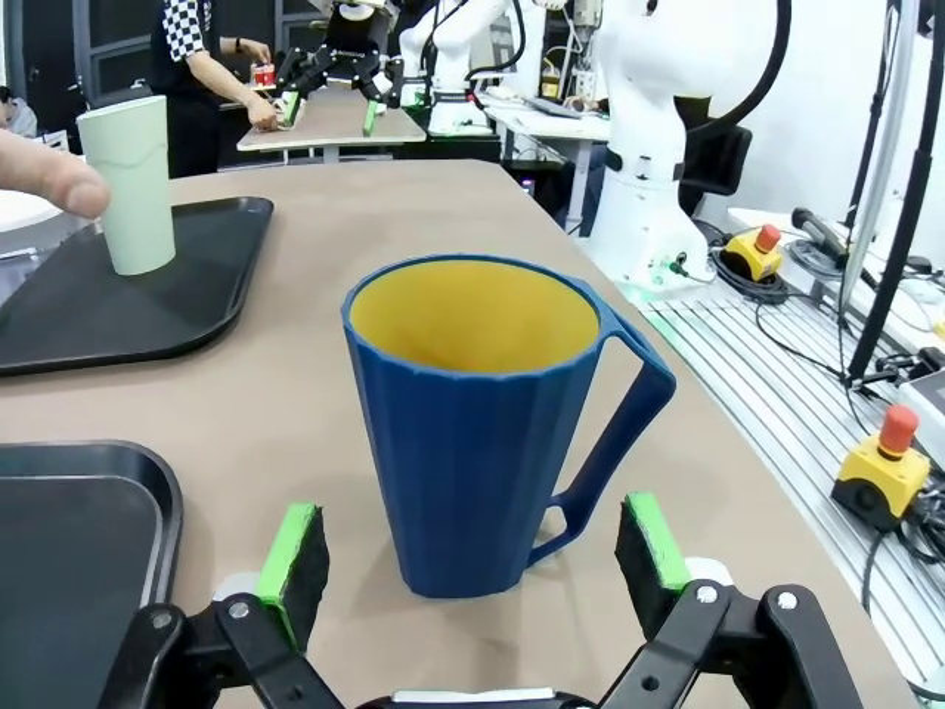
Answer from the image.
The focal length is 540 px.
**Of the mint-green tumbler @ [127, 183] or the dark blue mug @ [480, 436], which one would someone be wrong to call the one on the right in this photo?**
The mint-green tumbler

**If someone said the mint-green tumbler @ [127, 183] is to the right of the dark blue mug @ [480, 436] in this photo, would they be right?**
No

